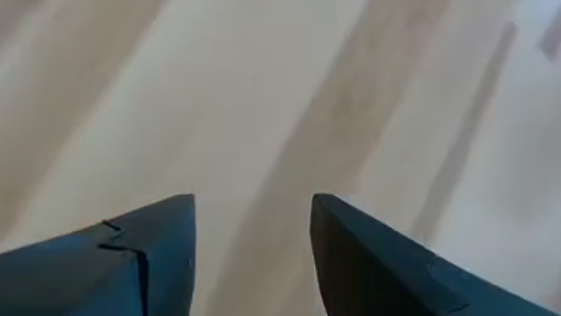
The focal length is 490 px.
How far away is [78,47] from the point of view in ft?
0.663

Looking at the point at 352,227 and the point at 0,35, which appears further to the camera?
the point at 0,35

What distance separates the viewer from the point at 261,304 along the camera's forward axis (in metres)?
0.242

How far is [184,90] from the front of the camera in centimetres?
22.5

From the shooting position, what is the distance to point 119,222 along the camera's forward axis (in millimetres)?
82

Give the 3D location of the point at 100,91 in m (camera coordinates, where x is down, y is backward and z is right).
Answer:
(-0.029, -0.207, -0.079)

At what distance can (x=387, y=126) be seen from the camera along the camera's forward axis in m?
0.279

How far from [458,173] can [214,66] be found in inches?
6.29

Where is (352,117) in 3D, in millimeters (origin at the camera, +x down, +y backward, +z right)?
(-22, -269, 37)

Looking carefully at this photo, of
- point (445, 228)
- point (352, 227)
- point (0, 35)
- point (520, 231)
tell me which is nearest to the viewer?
point (352, 227)

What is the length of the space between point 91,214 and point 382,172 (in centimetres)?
15.5

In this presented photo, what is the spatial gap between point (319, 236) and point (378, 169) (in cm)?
18.0

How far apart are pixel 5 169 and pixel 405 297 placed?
0.176 metres

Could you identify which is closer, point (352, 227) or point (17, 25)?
point (352, 227)

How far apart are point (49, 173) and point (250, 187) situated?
0.094m

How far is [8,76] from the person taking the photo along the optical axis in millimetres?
188

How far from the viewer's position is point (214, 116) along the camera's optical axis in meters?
0.232

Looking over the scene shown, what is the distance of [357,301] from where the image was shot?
8.5 cm

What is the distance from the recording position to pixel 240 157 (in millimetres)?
238

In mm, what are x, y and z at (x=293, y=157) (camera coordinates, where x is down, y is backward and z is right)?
(-1, -252, 6)

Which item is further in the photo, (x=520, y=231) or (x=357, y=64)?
(x=520, y=231)

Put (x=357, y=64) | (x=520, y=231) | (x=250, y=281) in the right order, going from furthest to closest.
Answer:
1. (x=520, y=231)
2. (x=357, y=64)
3. (x=250, y=281)
